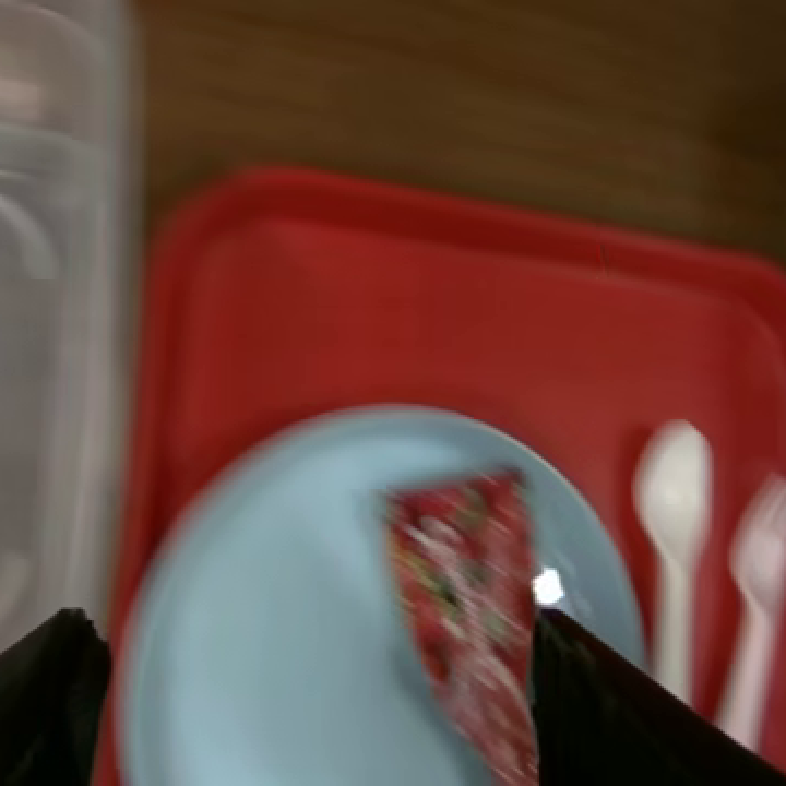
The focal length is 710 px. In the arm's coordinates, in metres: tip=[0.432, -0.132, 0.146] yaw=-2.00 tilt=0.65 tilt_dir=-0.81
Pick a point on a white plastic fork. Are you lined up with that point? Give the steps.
White plastic fork: pixel (780, 509)
Going straight down, the gripper lands at: (195, 558)
Gap right in the image ≈ 0.250 m
Gap up in the image ≈ 0.016 m
Image right, in the arm's axes = (cos(yaw), sin(yaw)) = (cos(-2.00), sin(-2.00)) = (-0.416, -0.909)
Image up, in the arm's axes = (-sin(yaw), cos(yaw)) = (0.909, -0.416)
Move = gap right × image right + gap up × image up = 0.250 × (-0.416, -0.909) + 0.016 × (0.909, -0.416) = (-0.089, -0.234) m
Goal = tip + move = (0.432, -0.132) + (-0.089, -0.234) = (0.343, -0.366) m
Length of the move = √((-0.089)² + (-0.234)²) = 0.250 m
Lined up (within 0.02 m)? 0.250 ≥ 0.02, so no
